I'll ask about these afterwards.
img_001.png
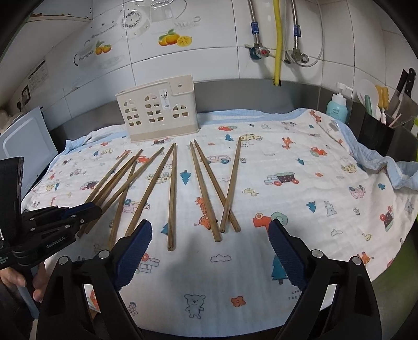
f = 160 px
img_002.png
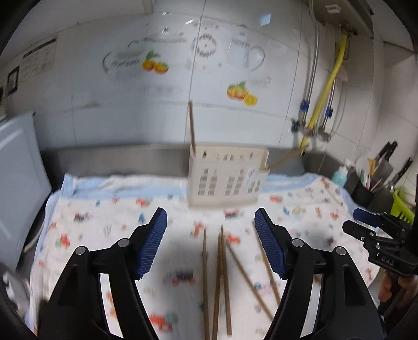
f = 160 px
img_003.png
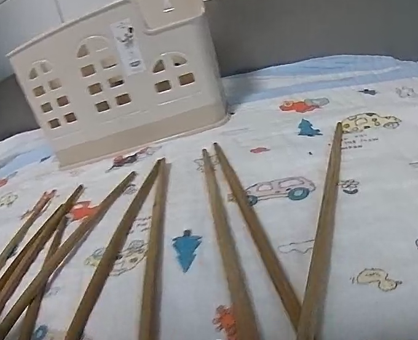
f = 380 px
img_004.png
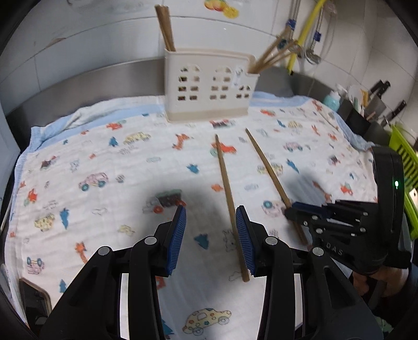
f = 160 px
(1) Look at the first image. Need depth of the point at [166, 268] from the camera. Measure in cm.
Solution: 15.2 centimeters
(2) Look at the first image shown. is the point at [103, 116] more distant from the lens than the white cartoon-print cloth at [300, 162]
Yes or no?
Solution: yes
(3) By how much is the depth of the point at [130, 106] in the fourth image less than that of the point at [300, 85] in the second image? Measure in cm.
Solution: 12.0 centimeters
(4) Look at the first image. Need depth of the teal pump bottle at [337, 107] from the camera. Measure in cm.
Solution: 30.5 centimeters
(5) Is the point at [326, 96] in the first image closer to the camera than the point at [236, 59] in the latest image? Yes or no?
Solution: no
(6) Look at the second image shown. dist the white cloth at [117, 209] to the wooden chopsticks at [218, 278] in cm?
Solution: 27.0 centimeters
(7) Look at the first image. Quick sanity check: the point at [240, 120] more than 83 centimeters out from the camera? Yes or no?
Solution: no
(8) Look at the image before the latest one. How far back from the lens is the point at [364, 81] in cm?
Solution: 37.4 centimeters
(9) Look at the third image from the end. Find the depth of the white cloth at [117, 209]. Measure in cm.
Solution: 32.9 centimeters
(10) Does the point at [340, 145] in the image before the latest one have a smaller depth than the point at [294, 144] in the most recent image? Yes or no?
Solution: yes
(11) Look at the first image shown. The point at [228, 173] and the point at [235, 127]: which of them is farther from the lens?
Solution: the point at [235, 127]
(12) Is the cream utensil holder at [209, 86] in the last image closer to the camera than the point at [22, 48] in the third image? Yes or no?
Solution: yes
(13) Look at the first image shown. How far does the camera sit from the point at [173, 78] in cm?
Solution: 34.6 centimeters
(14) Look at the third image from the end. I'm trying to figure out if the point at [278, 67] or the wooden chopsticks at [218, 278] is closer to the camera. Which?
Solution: the wooden chopsticks at [218, 278]
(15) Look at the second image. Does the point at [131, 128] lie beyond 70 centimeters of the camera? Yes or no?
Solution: no
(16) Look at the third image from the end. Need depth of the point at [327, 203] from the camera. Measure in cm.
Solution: 46.1 centimeters
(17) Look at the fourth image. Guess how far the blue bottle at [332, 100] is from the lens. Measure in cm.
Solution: 44.0 centimeters
